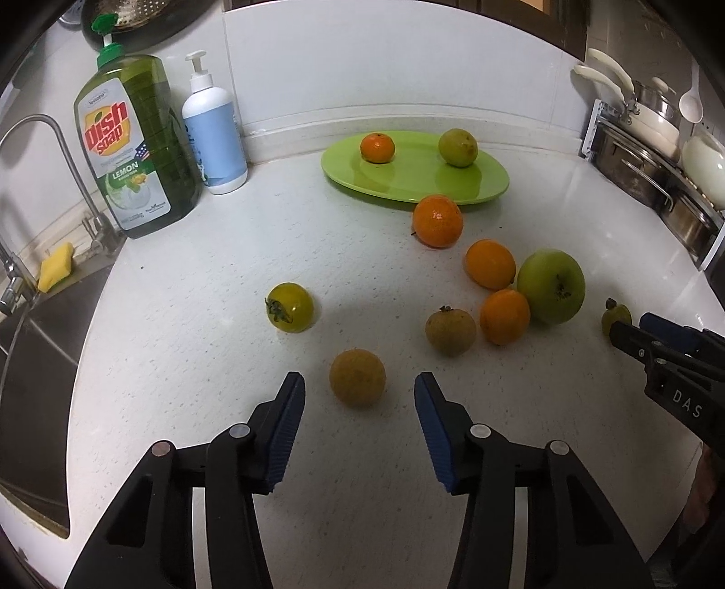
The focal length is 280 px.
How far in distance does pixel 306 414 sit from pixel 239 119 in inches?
15.07

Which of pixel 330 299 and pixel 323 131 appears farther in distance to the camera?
pixel 323 131

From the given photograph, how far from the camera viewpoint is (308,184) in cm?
29.0

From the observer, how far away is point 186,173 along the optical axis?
10.00 inches

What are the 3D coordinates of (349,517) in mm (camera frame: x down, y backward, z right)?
(98, -103, -4)

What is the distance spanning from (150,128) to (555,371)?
40.5 cm

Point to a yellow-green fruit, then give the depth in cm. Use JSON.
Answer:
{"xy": [458, 147], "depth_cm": 27.3}

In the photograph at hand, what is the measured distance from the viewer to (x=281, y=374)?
0.15 meters

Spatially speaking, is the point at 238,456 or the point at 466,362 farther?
the point at 466,362

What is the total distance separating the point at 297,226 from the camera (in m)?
0.24

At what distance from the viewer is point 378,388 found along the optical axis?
128 millimetres

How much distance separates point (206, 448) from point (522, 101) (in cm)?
62.4

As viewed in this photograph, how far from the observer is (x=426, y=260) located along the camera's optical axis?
20.5 centimetres

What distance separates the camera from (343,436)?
129 millimetres

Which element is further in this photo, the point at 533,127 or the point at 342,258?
the point at 533,127

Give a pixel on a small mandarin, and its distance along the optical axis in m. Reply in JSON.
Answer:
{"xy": [377, 147], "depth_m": 0.287}

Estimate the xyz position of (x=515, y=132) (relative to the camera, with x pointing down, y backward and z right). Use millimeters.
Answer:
(-330, -386, 295)

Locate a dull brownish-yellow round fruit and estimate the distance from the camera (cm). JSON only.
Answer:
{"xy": [357, 376], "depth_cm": 12.5}

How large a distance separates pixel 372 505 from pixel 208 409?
0.10 meters

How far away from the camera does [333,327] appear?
0.17m
